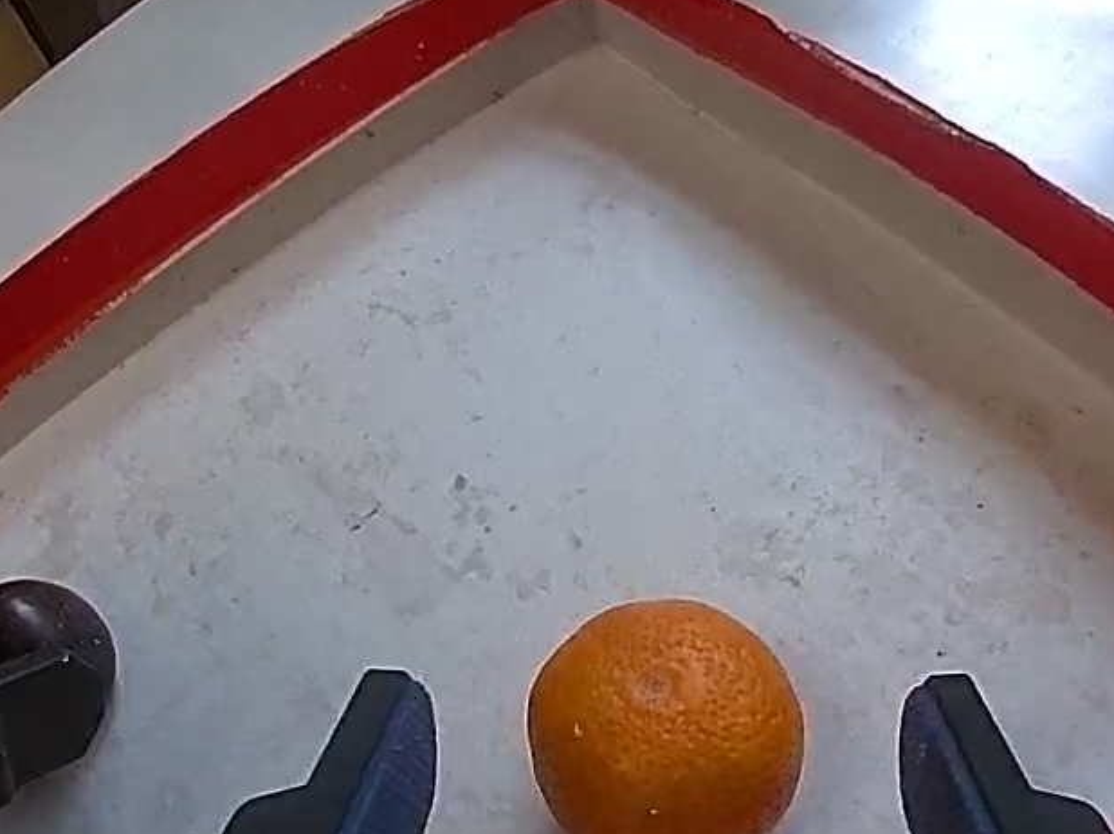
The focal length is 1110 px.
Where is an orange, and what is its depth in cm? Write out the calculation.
Location: (666, 719)
Edges: (568, 833), (762, 639)
Apparent size = sqrt((762 - 568)^2 + (833 - 639)^2) = 274 px
Real size ≈ 3.4 cm
Depth = focal length * real size / apparent size = 1110 * 3.4 / 274 = 13.8 cm
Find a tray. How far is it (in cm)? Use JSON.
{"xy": [575, 289], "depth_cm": 20.5}
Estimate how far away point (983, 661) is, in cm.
15.1
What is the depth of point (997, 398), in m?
0.175
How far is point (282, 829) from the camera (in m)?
0.089
